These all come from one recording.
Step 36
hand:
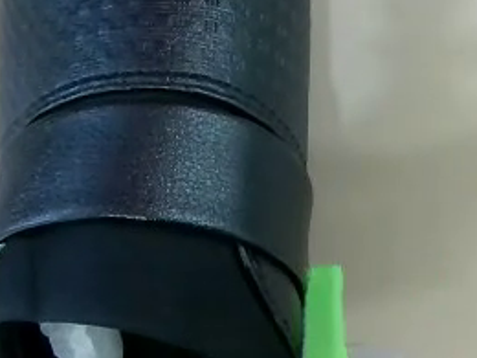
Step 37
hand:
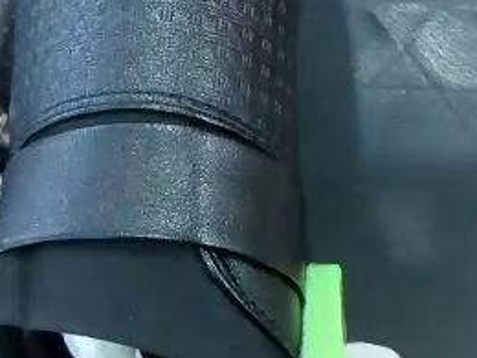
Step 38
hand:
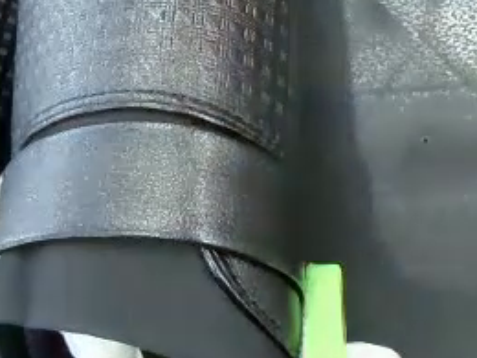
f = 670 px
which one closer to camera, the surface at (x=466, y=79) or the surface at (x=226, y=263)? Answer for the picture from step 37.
The surface at (x=226, y=263)
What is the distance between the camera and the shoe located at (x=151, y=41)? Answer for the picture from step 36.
127 mm
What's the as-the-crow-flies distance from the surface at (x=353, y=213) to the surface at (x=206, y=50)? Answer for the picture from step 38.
98 mm
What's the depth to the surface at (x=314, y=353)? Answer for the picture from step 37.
119 mm
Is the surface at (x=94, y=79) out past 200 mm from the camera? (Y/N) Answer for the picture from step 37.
N
